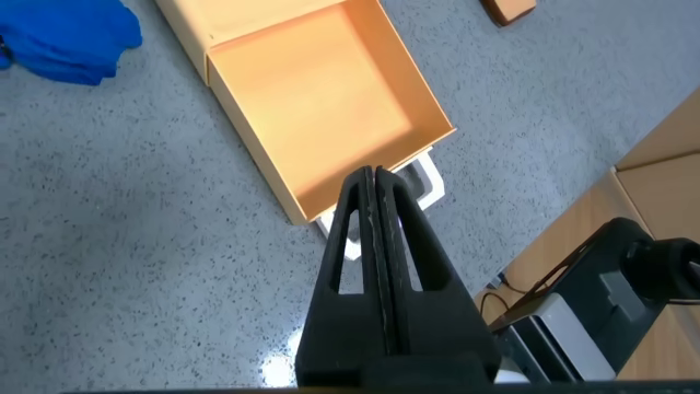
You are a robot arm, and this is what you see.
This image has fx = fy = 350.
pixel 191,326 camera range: 12.5 in
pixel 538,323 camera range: 18.7 in
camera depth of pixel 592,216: 59.3 in
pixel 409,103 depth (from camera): 16.3 in
